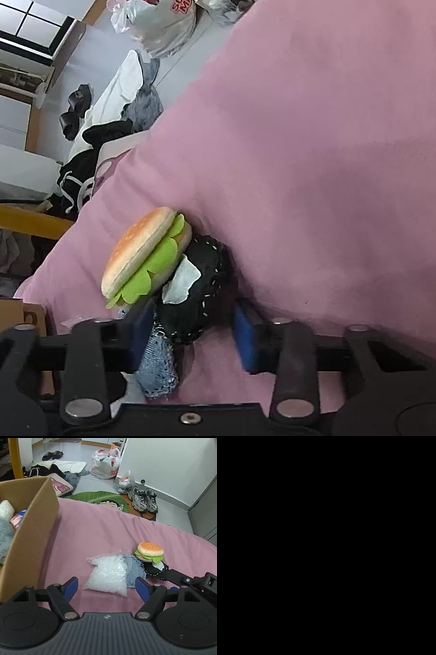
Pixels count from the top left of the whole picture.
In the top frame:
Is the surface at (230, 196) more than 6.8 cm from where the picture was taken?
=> yes
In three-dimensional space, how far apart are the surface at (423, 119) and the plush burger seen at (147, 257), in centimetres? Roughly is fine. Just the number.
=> 14
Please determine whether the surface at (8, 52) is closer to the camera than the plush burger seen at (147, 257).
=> no
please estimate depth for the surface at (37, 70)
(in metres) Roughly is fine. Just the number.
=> 2.61
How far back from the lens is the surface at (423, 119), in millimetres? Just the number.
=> 102
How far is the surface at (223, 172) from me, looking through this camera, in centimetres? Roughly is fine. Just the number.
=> 18
